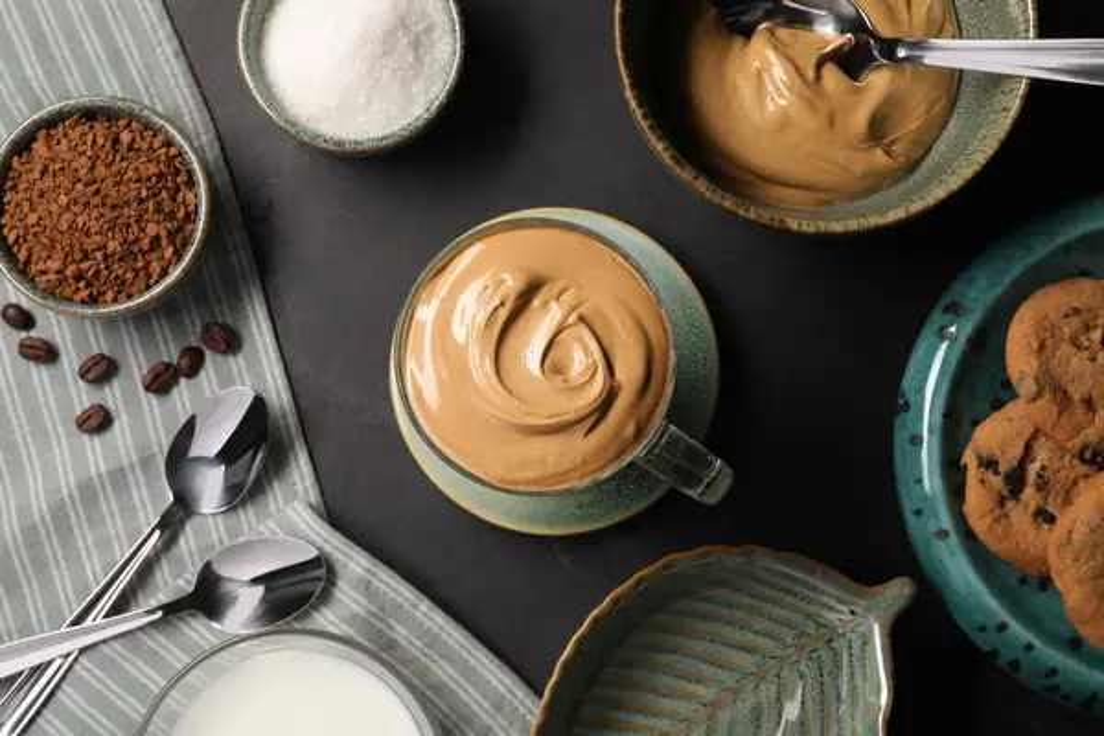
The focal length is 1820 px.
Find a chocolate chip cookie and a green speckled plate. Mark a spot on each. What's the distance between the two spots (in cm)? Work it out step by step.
Chocolate chip cookie: at (1020, 486), depth ≈ 58.8 cm
Green speckled plate: at (626, 481), depth ≈ 61.1 cm
Difference in the image plane ≈ 12.6 cm
Depth difference = 61.1 - 58.8 = 2.3 cm
Distance = sqrt(difference in the image plane^2 + depth difference^2) = sqrt(12.6^2 + 2.3^2) = 12.8 cm
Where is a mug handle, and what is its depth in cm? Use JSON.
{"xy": [687, 464], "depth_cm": 56.9}
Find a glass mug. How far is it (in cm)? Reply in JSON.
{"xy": [646, 451], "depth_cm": 56.4}
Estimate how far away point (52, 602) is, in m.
0.634
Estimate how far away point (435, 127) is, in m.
0.647
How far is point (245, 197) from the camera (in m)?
0.646
